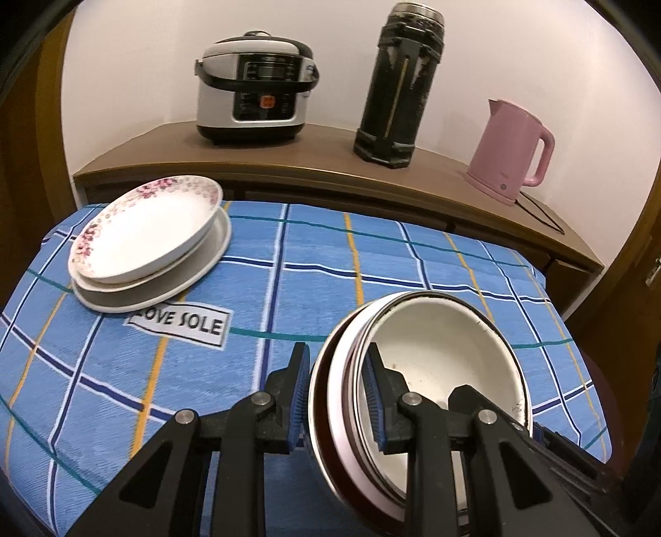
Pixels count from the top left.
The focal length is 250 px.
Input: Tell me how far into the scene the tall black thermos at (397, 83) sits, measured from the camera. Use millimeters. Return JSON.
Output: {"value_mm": 287}
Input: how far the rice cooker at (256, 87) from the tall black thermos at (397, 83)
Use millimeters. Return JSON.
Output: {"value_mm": 212}
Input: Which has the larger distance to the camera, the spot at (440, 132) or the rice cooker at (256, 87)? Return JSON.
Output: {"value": "spot at (440, 132)"}
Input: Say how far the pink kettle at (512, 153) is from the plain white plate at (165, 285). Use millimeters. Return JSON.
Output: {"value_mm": 635}
